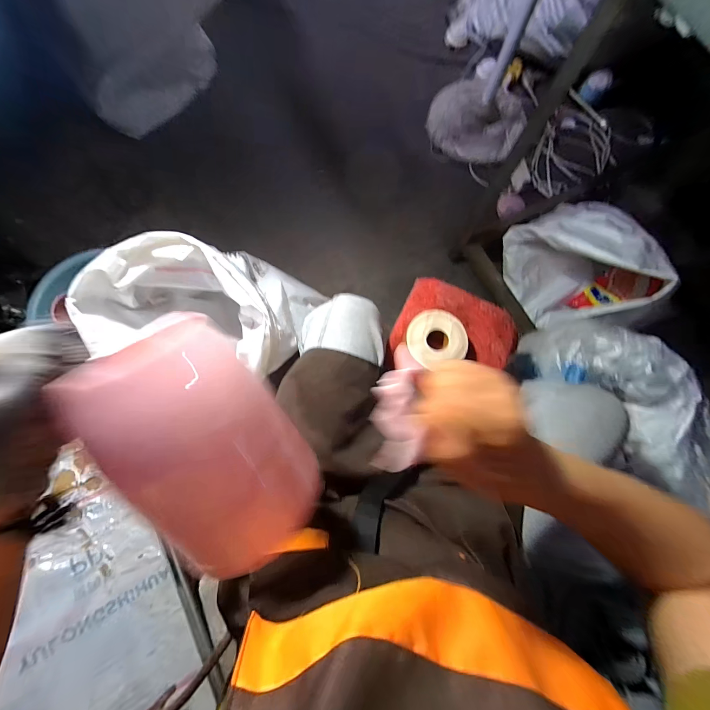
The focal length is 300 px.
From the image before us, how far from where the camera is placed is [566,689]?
0.587 feet

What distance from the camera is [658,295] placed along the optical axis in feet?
2.091

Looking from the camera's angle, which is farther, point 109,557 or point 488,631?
point 109,557

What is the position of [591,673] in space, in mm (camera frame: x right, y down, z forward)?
(153, 206, 197)

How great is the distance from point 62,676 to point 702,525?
3.008ft

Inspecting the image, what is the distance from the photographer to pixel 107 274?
1.819 ft

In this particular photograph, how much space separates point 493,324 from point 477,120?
956mm

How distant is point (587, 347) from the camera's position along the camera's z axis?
1.901 ft

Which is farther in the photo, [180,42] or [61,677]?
[180,42]

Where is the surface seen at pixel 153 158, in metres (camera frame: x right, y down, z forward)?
(-0.792, -0.773, 1.198)

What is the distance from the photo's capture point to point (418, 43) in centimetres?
125.2

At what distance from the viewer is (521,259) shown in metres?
0.885

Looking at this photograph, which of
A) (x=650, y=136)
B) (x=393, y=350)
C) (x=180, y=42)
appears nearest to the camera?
(x=393, y=350)

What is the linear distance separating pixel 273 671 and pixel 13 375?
23.3 centimetres

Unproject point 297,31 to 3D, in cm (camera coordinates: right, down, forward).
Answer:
(-26.8, -150.1, 141.1)

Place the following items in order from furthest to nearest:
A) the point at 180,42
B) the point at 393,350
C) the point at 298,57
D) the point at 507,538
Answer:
the point at 298,57 > the point at 180,42 > the point at 393,350 > the point at 507,538

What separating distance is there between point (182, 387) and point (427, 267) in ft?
2.552

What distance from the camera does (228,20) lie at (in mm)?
1022

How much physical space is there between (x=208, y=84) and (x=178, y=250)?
0.995m

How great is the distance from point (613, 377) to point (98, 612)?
3.527ft

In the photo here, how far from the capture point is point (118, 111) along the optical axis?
1.065m

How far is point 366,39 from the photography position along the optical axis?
132.8 cm

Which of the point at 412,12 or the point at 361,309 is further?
the point at 412,12
